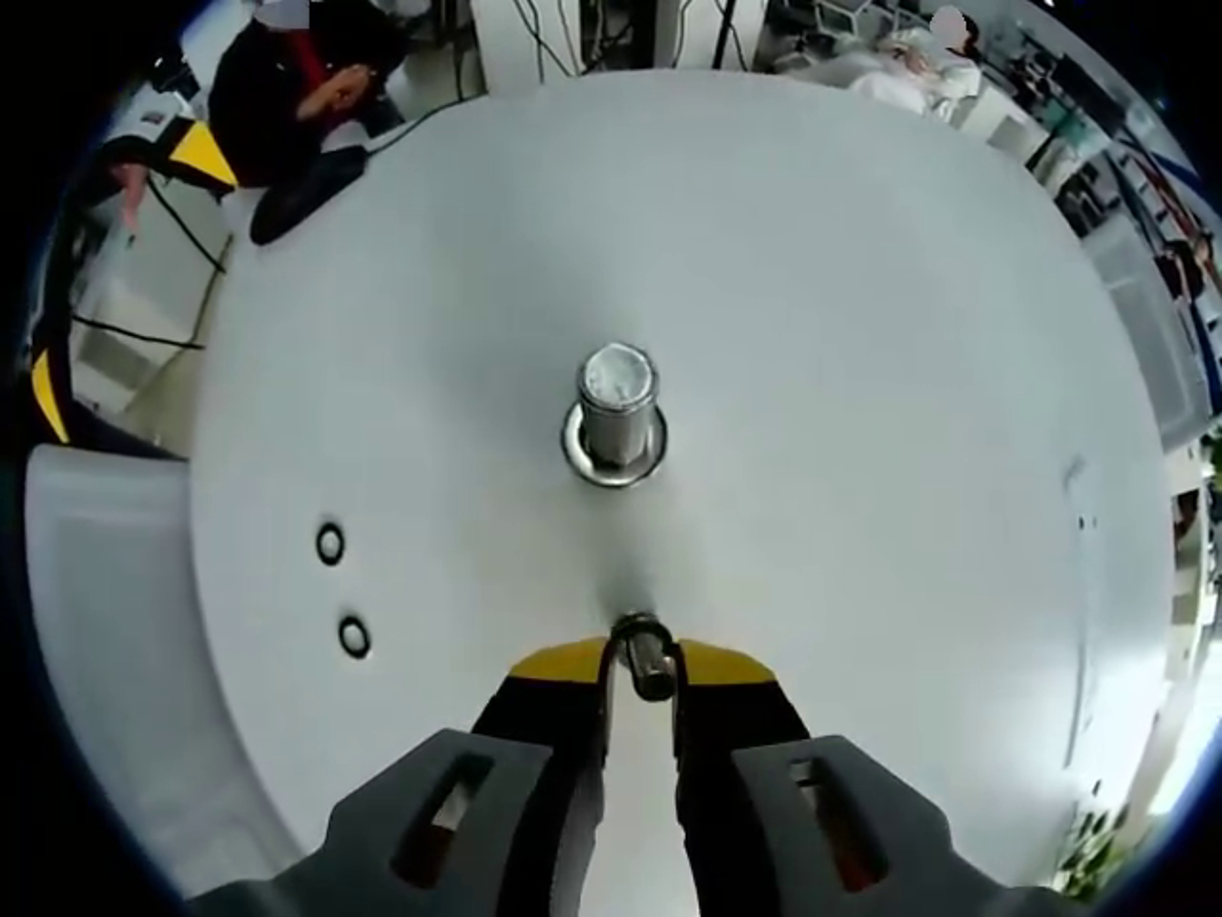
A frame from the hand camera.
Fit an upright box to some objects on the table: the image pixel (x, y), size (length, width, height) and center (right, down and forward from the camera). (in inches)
- silver metal cylinder: [613, 436]; [1.3, 0.9, 2.6]; [0.0, -0.3, 4.6] in

